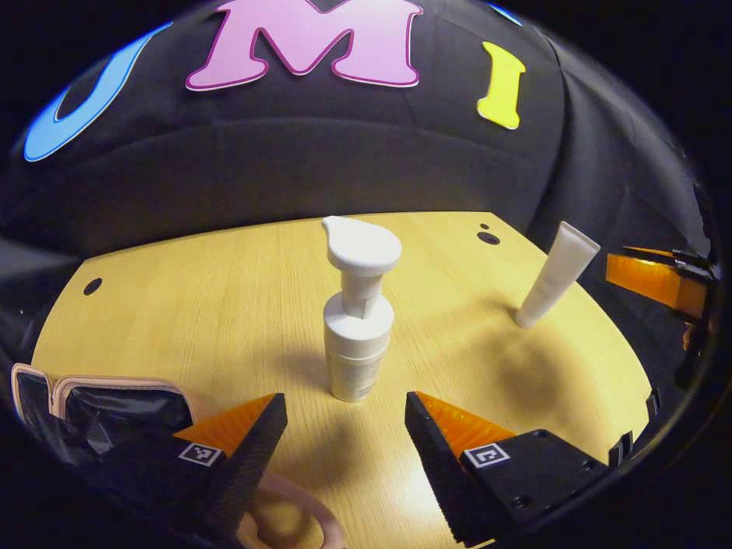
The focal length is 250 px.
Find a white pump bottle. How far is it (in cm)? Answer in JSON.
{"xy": [364, 244], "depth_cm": 11.6}
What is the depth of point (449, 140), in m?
0.395
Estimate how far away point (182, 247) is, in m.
0.407
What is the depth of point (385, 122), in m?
0.340
